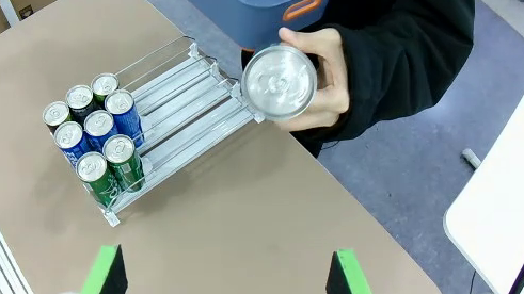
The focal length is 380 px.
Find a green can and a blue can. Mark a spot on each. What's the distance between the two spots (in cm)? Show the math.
Green can: pixel (120, 151), depth ≈ 60.0 cm
Blue can: pixel (69, 140), depth ≈ 60.7 cm
Offset across the image ≈ 9.2 cm
Depth offset = 60.7 - 60.0 = 0.7 cm
Distance = √(offset across the image² + depth offset²) = √(9.2² + 0.7²) = 9.2 cm
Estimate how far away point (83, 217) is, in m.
0.689
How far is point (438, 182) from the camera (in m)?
1.701
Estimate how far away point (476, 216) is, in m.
0.704
